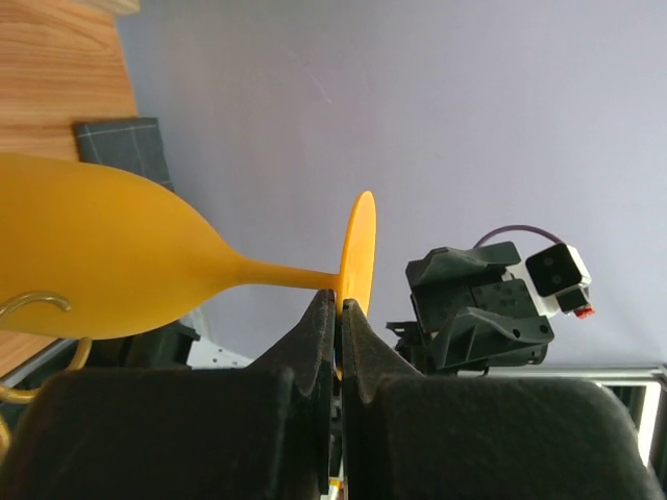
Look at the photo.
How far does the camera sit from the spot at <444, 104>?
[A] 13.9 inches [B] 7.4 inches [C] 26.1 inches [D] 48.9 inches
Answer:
C
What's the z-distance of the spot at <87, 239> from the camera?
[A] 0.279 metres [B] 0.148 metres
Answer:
B
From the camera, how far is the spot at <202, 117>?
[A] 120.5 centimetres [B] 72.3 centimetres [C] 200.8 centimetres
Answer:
B
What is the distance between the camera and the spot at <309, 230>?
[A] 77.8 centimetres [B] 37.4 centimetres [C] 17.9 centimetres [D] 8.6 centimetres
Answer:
A
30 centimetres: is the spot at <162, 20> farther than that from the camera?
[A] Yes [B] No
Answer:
A
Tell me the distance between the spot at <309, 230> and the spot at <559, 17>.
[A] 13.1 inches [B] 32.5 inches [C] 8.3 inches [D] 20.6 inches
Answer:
D
